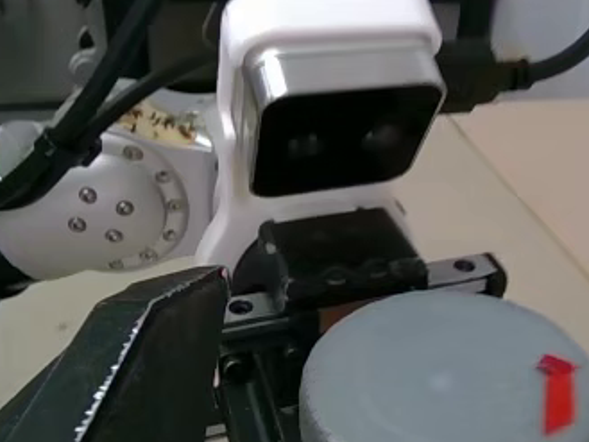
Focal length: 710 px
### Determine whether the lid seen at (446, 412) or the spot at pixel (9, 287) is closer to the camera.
the lid seen at (446, 412)

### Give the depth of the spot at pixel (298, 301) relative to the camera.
154 millimetres

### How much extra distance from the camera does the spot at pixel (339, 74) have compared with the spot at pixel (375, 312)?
20 millimetres

